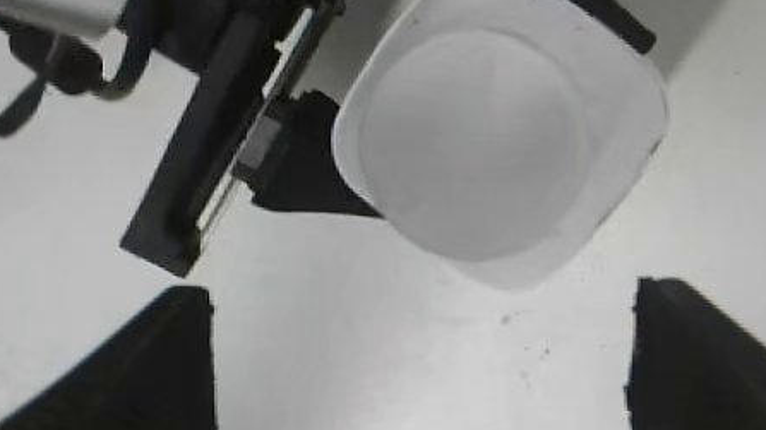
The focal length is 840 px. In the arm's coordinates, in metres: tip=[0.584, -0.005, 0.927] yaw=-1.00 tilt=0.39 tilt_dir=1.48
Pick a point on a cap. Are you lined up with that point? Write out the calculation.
Cap: pixel (480, 124)
Going straight down, the gripper lands at: (474, 280)
Error right in the picture ≈ 0.001 m
Error up in the picture ≈ 0.028 m
Picture right, in the arm's axes = (cos(yaw), sin(yaw)) = (cos(-1.00), sin(-1.00)) = (0.540, -0.841)
Picture up, in the arm's axes = (-sin(yaw), cos(yaw)) = (0.841, 0.540)
Move = error right × picture right + error up × picture up = 0.001 × (0.540, -0.841) + 0.028 × (0.841, 0.540) = (0.024, 0.014) m
Goal = tip + move = (0.584, -0.005) + (0.024, 0.014) = (0.608, 0.009) m
Length of the move = √(0.024² + 0.014²) = 0.028 m
Lined up (within 0.02 m)? 0.028 ≥ 0.02, so no
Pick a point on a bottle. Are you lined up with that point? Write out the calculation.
Bottle: pixel (624, 143)
Going straight down, the gripper lands at: (474, 280)
Error right in the picture ≈ 0.023 m
Error up in the picture ≈ 0.021 m
Picture right, in the arm's axes = (cos(yaw), sin(yaw)) = (cos(-1.00), sin(-1.00)) = (0.540, -0.841)
Picture up, in the arm's axes = (-sin(yaw), cos(yaw)) = (0.841, 0.540)
Move = error right × picture right + error up × picture up = 0.023 × (0.540, -0.841) + 0.021 × (0.841, 0.540) = (0.030, -0.008) m
Goal = tip + move = (0.584, -0.005) + (0.030, -0.008) = (0.614, -0.013) m
Length of the move = √(0.030² + (-0.008)²) = 0.031 m
Lined up (within 0.02 m)? 0.031 ≥ 0.02, so no
